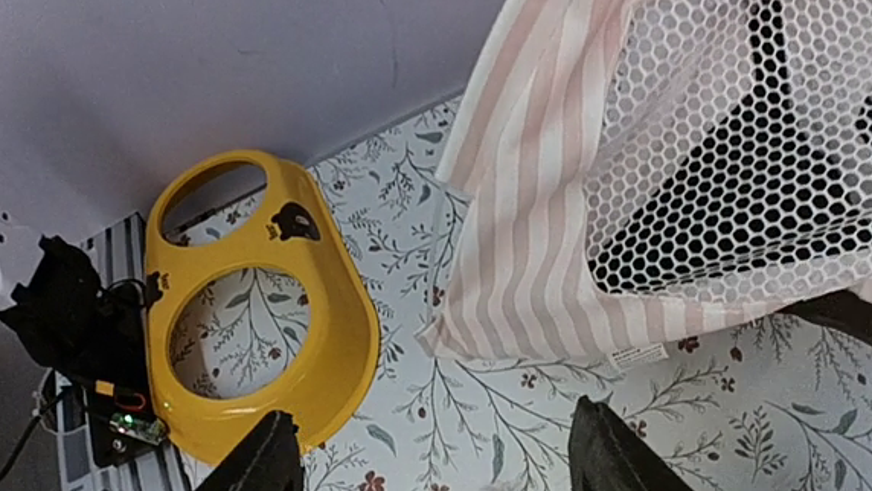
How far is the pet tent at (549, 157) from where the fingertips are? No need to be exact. 12 centimeters
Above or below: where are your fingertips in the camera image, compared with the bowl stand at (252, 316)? below
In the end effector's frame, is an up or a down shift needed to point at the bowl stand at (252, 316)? down
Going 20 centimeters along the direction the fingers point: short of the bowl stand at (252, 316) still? yes
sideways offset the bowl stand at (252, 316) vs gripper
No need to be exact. 16 centimeters left
